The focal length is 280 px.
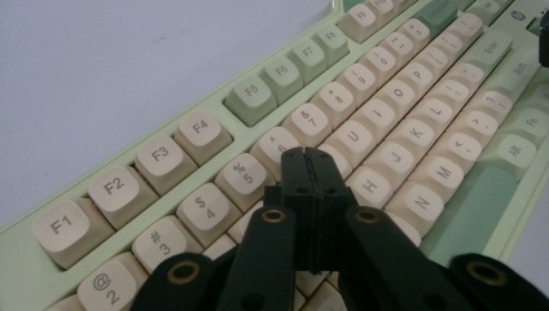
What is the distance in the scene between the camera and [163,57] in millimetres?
188

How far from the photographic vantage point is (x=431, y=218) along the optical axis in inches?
4.22

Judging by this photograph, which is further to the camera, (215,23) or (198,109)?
(215,23)

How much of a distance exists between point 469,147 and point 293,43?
97 millimetres

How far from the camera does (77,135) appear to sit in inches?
6.05

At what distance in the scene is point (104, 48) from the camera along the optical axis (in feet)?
0.621

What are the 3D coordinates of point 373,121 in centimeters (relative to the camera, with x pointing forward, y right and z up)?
(12.8, 4.5, 1.6)

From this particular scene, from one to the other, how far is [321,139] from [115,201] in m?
0.084

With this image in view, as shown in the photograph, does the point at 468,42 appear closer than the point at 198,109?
No

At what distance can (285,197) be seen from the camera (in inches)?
2.90

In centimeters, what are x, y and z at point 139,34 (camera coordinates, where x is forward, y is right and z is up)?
(19.9, -9.6, 8.6)

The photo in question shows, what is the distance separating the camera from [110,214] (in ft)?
0.316

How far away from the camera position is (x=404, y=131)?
0.128m

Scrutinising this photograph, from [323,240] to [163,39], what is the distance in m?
0.185

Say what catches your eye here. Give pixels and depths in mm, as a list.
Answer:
- keyboard [389,110]: 132 mm

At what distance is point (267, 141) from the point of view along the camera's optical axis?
0.377 feet

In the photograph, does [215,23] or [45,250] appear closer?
[45,250]

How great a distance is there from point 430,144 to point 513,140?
0.132 ft
